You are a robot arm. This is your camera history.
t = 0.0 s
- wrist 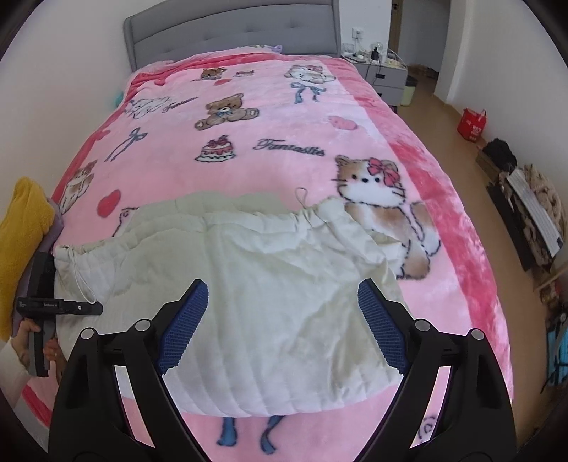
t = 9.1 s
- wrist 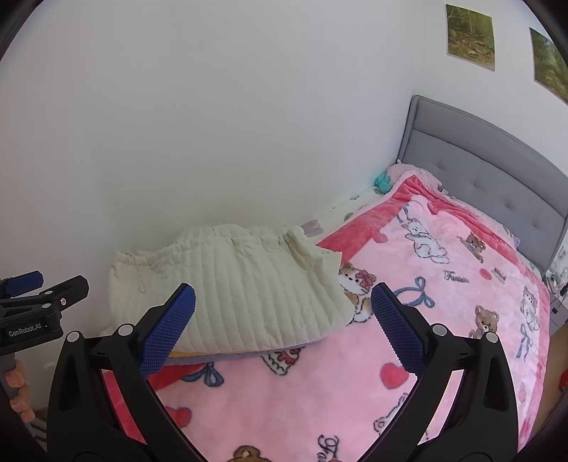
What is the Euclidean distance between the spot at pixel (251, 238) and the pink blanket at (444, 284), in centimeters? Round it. approx. 69 cm
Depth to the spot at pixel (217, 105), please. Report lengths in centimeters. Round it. approx. 47 cm
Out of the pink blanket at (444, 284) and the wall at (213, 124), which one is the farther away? the pink blanket
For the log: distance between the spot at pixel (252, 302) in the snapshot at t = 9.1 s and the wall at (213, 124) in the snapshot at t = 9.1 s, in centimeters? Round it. approx. 43 cm
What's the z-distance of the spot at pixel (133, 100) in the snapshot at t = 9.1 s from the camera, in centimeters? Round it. approx. 33 cm
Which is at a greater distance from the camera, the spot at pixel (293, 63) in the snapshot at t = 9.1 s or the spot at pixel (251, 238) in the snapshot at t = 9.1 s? the spot at pixel (293, 63) in the snapshot at t = 9.1 s
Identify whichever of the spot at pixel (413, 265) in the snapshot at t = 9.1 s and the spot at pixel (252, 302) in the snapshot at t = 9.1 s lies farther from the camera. the spot at pixel (413, 265) in the snapshot at t = 9.1 s
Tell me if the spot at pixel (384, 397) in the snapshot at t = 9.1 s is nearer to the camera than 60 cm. yes
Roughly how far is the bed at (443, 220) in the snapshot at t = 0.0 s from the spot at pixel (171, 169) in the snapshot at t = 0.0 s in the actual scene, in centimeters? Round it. approx. 59 cm
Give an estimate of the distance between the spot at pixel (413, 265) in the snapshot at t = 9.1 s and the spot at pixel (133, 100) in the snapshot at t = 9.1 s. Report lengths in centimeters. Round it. approx. 96 cm
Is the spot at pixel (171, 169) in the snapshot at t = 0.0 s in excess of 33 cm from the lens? yes
